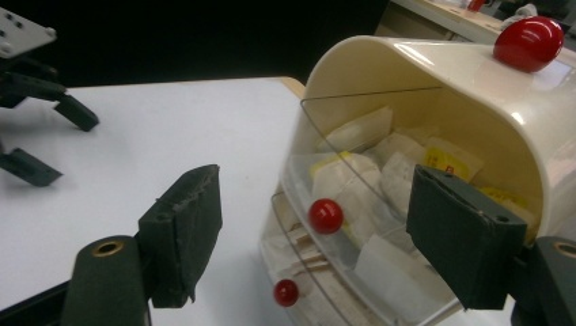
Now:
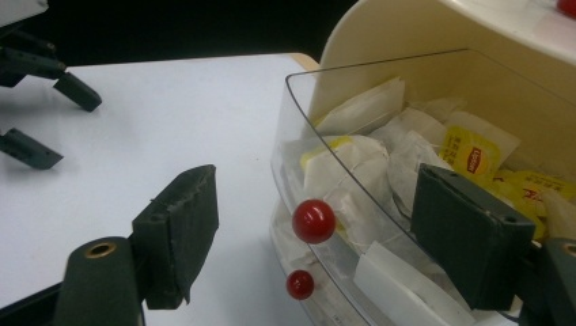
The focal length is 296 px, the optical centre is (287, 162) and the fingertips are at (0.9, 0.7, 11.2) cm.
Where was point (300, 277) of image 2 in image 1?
[287, 286]
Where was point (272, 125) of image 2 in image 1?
[261, 146]
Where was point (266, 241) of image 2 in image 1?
[255, 254]
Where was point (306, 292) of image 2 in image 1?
[291, 300]
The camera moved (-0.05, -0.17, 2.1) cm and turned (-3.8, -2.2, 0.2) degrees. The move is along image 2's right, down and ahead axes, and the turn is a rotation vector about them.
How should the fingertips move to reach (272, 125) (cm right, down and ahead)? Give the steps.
Same point in image 1: (261, 146)
Lens distortion: small
With the camera's turn undone = (261, 146) rotated by (3.8, 2.2, -0.2) degrees = (272, 126)
Disparity in y = 126 - 125 = 1 px, too small to triangulate
Depth: about 37.5 cm
Right of the camera = (x - centre x) * depth / focal length = (272 - 287) * 37.5 / 296 = -1.9 cm
Down from the camera = (y - centre y) * depth / focal length = (125 - 162) * 37.5 / 296 = -4.7 cm
From the fingertips = (right, down, depth) - fingertips = (-1.9, -4.7, 37.5) - (0.9, 0.7, 11.2) = (-2.8, -5.4, 26.3) cm
Between the fingers? no
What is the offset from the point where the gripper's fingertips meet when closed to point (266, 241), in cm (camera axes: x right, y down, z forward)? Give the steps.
Same point in image 1: (255, 254)
Lens distortion: small
With the camera's turn undone = (255, 254) rotated by (3.8, 2.2, -0.2) degrees = (267, 233)
Disparity in y = 233 - 241 = -8 px, too small to triangulate
Depth: about 25.8 cm
Right of the camera = (x - centre x) * depth / focal length = (266 - 287) * 25.8 / 296 = -1.8 cm
Down from the camera = (y - centre y) * depth / focal length = (241 - 162) * 25.8 / 296 = 6.9 cm
From the fingertips = (right, down, depth) - fingertips = (-1.8, 6.9, 25.8) - (0.9, 0.7, 11.2) = (-2.7, 6.2, 14.6) cm
Between the fingers? no
